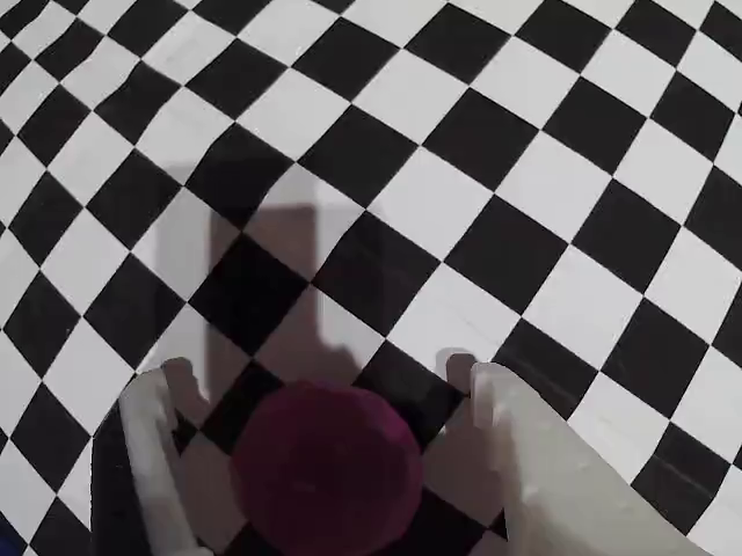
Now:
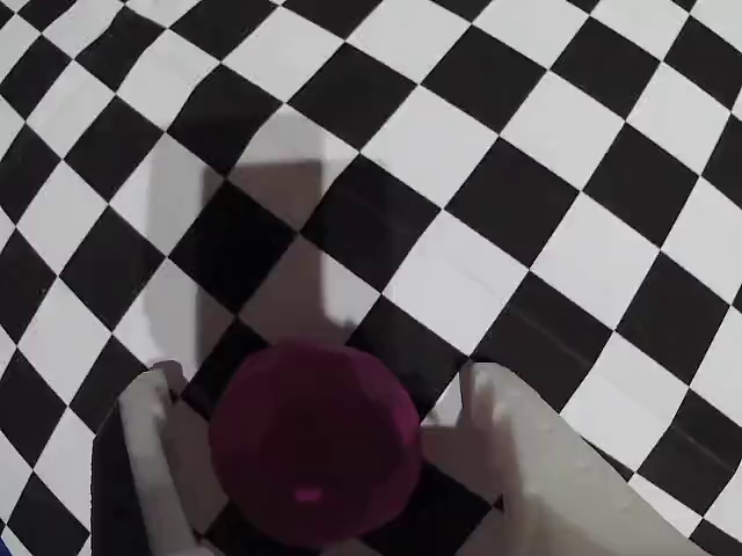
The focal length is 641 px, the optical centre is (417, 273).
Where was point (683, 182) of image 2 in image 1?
[666, 232]
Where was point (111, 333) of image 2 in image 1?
[134, 370]
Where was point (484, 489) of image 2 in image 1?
[478, 515]
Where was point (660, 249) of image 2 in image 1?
[643, 295]
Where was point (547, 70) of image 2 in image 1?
[540, 130]
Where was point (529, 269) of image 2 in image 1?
[521, 316]
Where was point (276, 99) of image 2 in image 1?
[288, 158]
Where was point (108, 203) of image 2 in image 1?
[130, 250]
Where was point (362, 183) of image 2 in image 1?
[368, 238]
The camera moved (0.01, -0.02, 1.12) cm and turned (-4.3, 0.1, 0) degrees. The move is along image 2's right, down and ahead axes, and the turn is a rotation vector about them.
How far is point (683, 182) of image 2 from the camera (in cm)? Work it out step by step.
Same point in image 1: (666, 232)
Lens distortion: too large to triangulate
Depth by eye ≈ 12.3 cm
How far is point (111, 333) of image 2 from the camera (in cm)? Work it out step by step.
Same point in image 1: (134, 370)
Lens distortion: too large to triangulate
Depth by eye ≈ 11.7 cm
